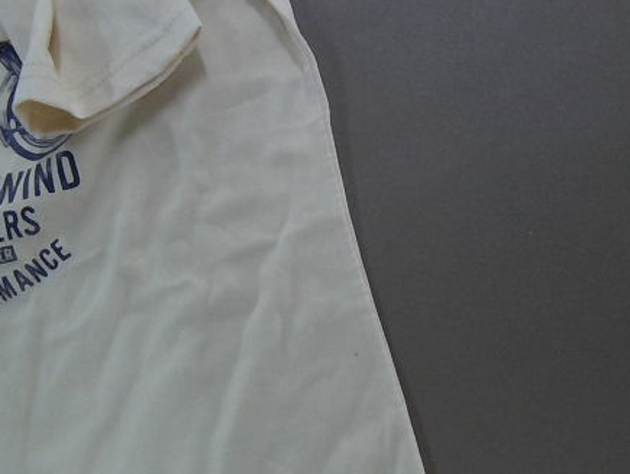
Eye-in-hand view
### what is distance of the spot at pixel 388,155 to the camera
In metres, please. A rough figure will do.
~0.29 meters

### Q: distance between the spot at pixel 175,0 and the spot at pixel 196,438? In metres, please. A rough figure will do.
~0.19 meters

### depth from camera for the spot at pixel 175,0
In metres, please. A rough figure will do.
~0.30 meters

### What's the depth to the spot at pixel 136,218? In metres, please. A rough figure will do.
~0.30 meters

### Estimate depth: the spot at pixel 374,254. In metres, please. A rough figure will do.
~0.28 meters

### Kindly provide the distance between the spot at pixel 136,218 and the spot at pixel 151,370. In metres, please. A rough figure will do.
~0.07 meters

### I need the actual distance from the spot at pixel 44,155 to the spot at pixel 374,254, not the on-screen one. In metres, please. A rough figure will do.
~0.15 meters

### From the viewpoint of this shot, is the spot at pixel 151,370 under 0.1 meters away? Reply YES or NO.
NO

